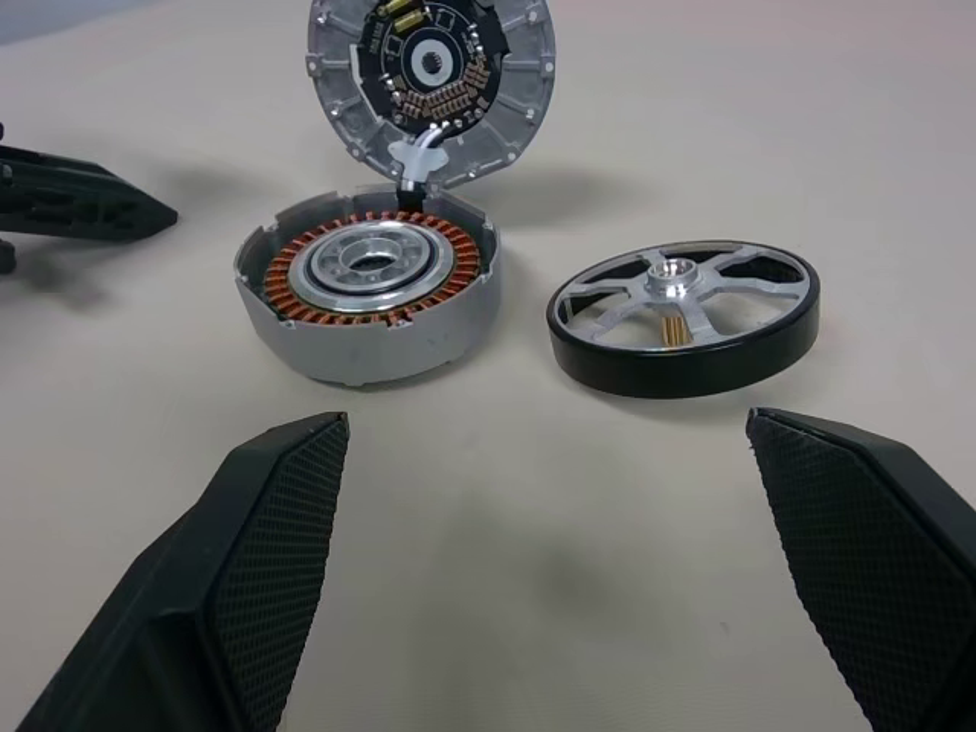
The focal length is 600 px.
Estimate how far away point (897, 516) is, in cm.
6.6
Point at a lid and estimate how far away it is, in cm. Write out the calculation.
Pixel: (435, 90)
Endpoints: (319, 96), (551, 96)
Span in the image = 551 - 319 = 232 px
Real span ~ 8.8 cm
Distance from the camera = focal length * real span / span in the image = 600 * 8.8 / 232 = 22.8 cm
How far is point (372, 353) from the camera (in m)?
0.185
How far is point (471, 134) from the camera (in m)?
0.228
